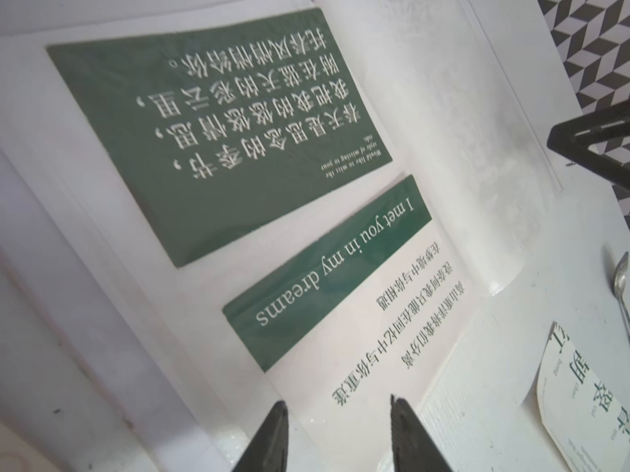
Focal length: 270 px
### is the point at x=621, y=176 closer than 10cm to the camera
Yes or no?
no

### What's the depth to the point at x=259, y=334?
The depth is 14.5cm.

### what depth is the point at x=166, y=403 at
The point at x=166, y=403 sits about 12.5cm away.

### Which is nearer to us in this shot, the point at x=218, y=40 or the point at x=431, y=55?
It looks like the point at x=218, y=40 is nearer.

### Tell me if the point at x=273, y=28 is nearer to the camera than 37cm. Yes or no?
yes

### How far does the camera sit from the point at x=302, y=141?
The camera is 17.5cm from the point at x=302, y=141.

### how far the point at x=218, y=40 from the point at x=302, y=141
Looks like 7.2cm.

